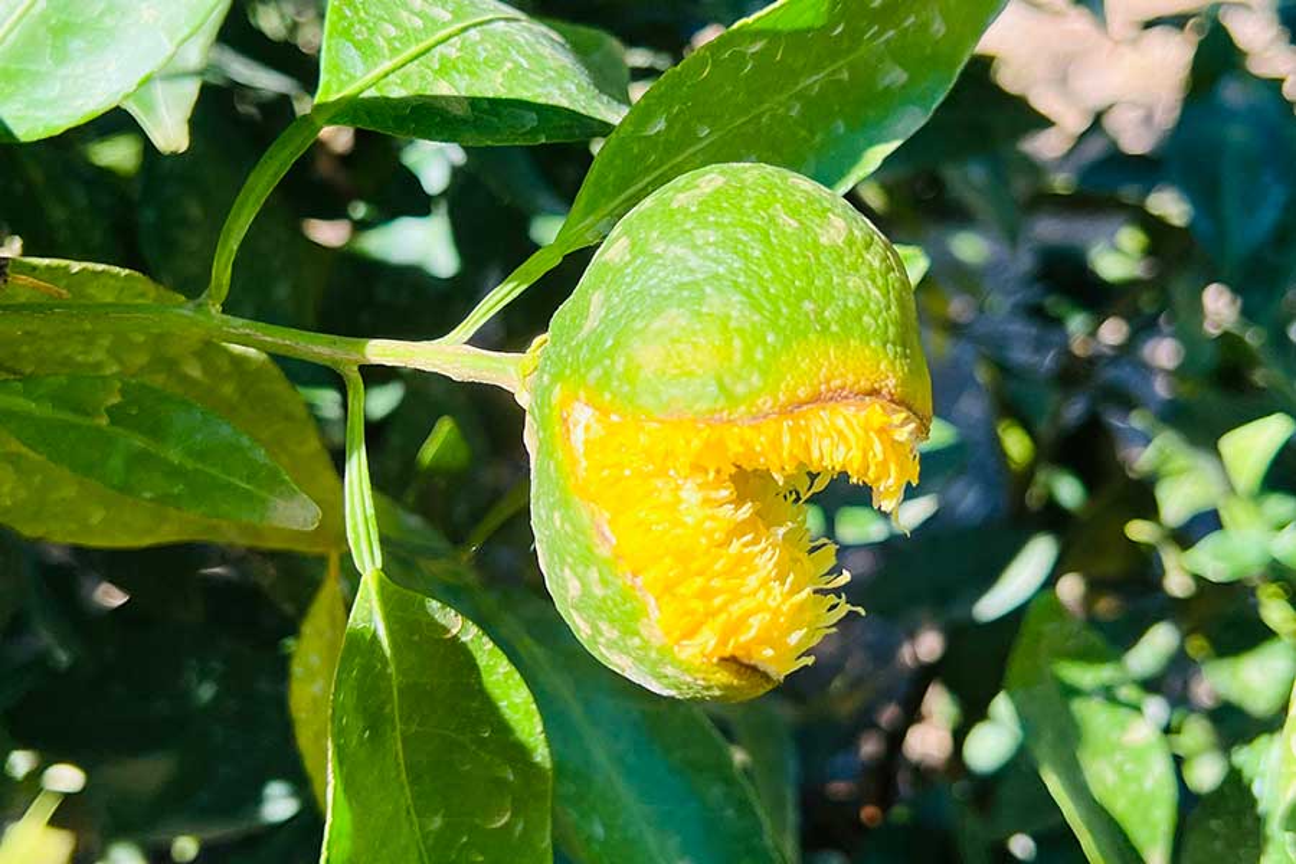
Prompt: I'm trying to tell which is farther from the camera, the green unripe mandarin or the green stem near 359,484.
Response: The green stem

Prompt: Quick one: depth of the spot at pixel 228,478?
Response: Roughly 25 cm

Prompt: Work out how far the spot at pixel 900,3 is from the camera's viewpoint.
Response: Roughly 27 cm

